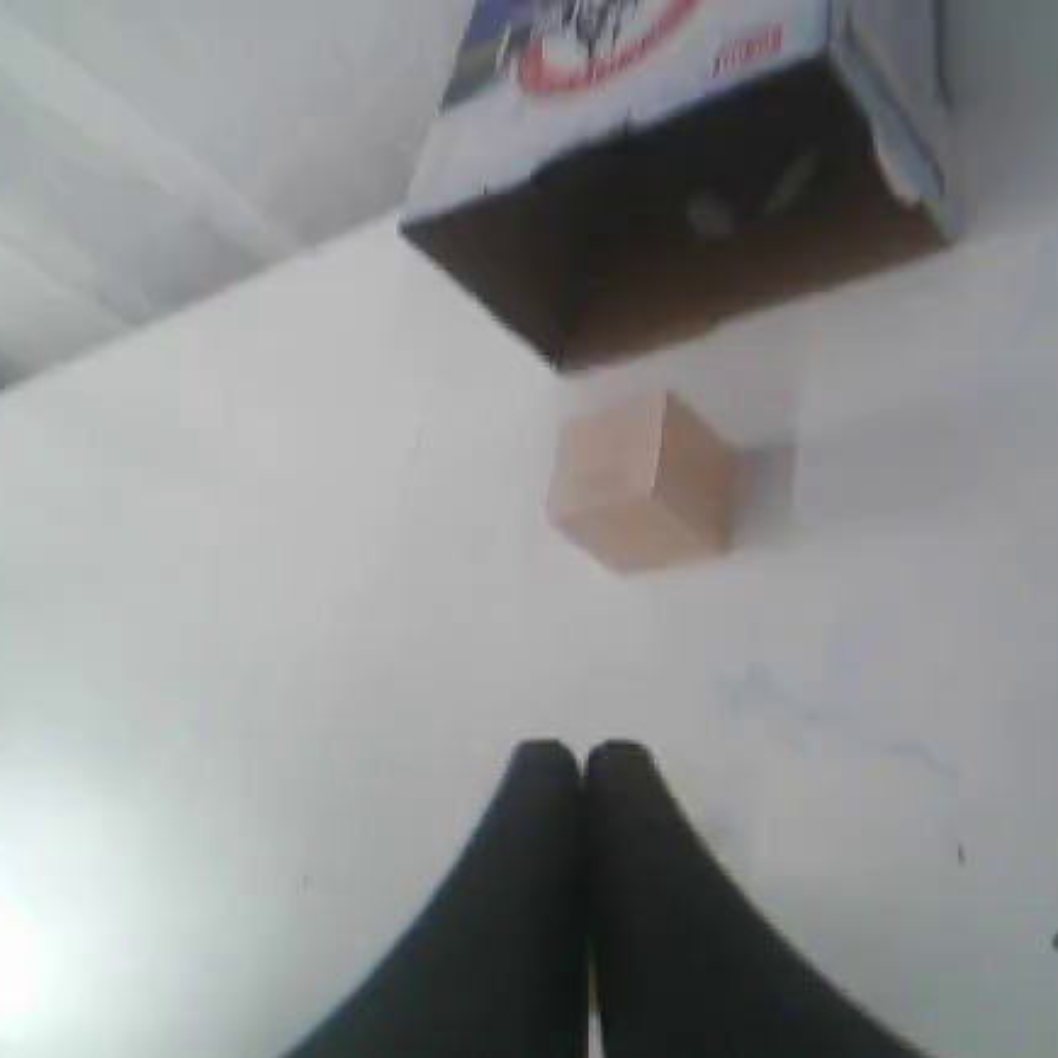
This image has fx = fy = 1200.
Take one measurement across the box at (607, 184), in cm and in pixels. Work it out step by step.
Real size: about 26.4 cm
Edges: (412, 184), (949, 184)
Apparent size = 949 - 412 = 537 px
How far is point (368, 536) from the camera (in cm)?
69.7
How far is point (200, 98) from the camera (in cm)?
93.2
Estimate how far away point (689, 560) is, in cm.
55.3
